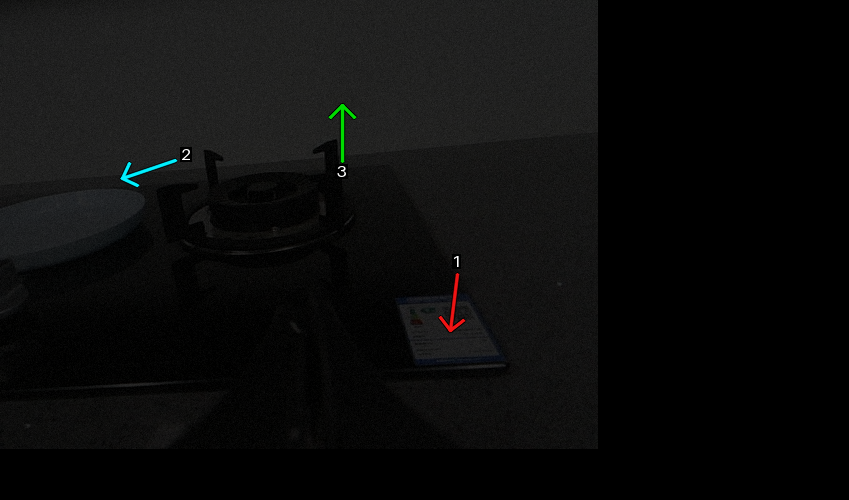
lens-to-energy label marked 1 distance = 26.4 centimeters.
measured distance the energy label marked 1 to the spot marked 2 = 58.8 centimeters.
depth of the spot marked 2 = 71.6 centimeters.
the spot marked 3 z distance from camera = 70.3 centimeters.
